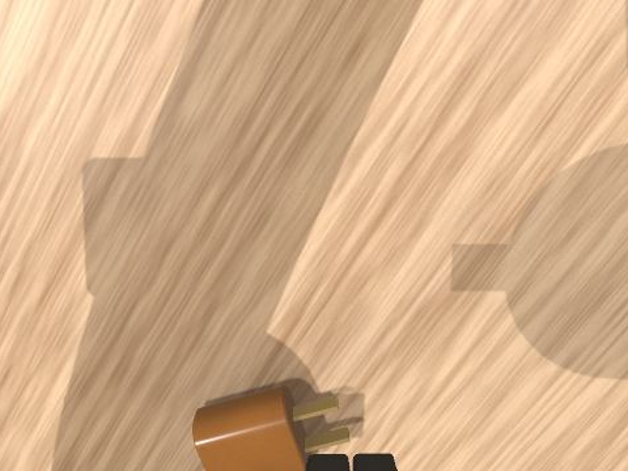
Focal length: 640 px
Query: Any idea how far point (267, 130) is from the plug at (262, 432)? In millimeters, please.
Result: Approximately 95 mm.
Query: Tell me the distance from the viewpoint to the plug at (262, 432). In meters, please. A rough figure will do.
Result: Approximately 0.20 m.
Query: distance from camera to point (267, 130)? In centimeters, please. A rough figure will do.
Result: Approximately 19 cm.
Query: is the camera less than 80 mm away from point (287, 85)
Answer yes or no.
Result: No.
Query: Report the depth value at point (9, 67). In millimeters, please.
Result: Approximately 185 mm.
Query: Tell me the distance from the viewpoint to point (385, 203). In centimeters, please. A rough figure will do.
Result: Approximately 20 cm.
